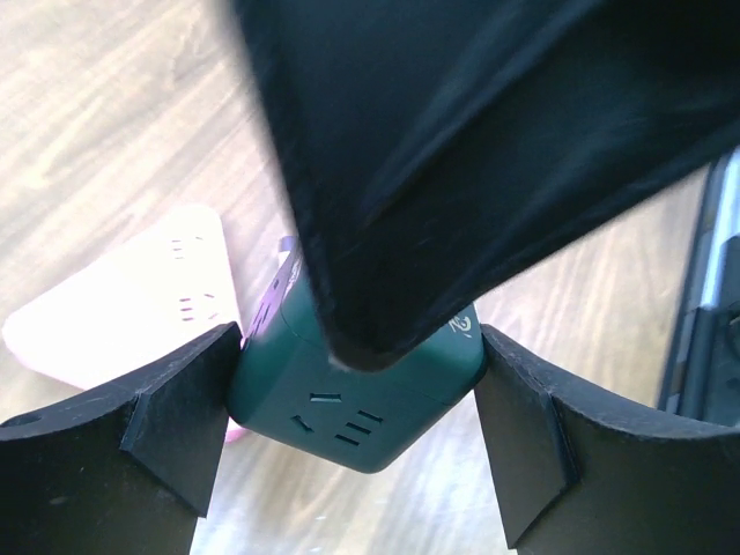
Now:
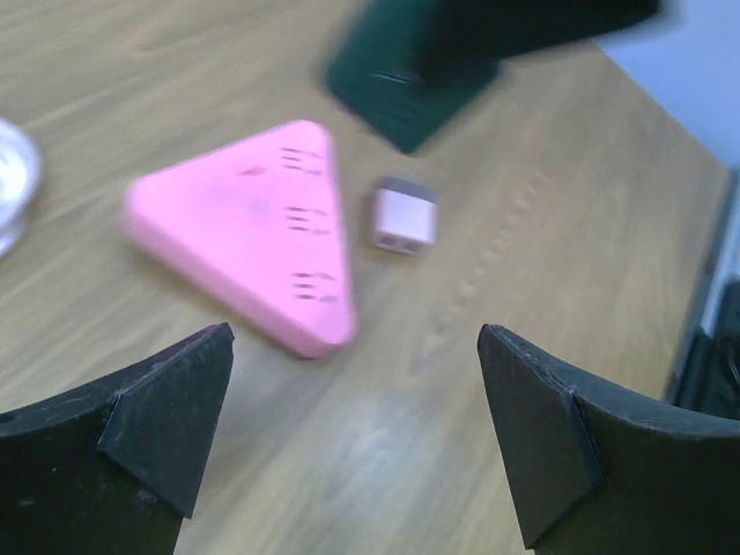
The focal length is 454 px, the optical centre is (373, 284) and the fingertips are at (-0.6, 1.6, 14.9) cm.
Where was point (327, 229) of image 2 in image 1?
[217, 312]
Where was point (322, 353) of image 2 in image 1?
[236, 437]
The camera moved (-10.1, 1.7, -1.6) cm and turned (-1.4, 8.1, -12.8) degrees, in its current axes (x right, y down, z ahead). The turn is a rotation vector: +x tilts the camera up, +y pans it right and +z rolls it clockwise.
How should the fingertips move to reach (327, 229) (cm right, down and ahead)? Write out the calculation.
In image 1: (217, 312)
Lens distortion: small
Without the rotation = (217, 312) rotated by (1.4, -8.1, 12.8) degrees = (140, 257)
Shift in x = 140 - 327 = -187 px
Pixels from centre = 140 - 373 = -233 px
Depth = (focal length * move right - pixels from centre * move ahead) / shift = (454 * (-10.1) - (-233) * (-1.6)) / (-187) = (-4585.4 - 372.8) / (-187) = -4958.2 / (-187) = 26.5 cm
Right of the camera = (x - centre x) * depth / focal length = (327 - 373) * 26.5 / 454 = -2.7 cm
Down from the camera = (y - centre y) * depth / focal length = (229 - 284) * 26.5 / 454 = -3.2 cm
Offset = (right, down, depth) - fingertips = (-2.7, -3.2, 26.5) - (-0.6, 1.6, 14.9) = (-2.1, -4.8, 11.6) cm
Between the fingers? no
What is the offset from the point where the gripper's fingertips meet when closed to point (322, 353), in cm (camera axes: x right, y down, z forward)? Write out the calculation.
In image 1: (236, 437)
Lens distortion: small
Without the rotation = (236, 437) rotated by (1.4, -8.1, 12.8) degrees = (132, 390)
Shift in x = 132 - 322 = -190 px
Pixels from centre = 132 - 373 = -241 px
Depth = (focal length * move right - pixels from centre * move ahead) / shift = (454 * (-10.1) - (-241) * (-1.6)) / (-190) = (-4585.4 - 385.6) / (-190) = -4971 / (-190) = 26.2 cm
Right of the camera = (x - centre x) * depth / focal length = (322 - 373) * 26.2 / 454 = -2.9 cm
Down from the camera = (y - centre y) * depth / focal length = (353 - 284) * 26.2 / 454 = 4.0 cm
Offset = (right, down, depth) - fingertips = (-2.9, 4.0, 26.2) - (-0.6, 1.6, 14.9) = (-2.3, 2.4, 11.3) cm
Between the fingers? no
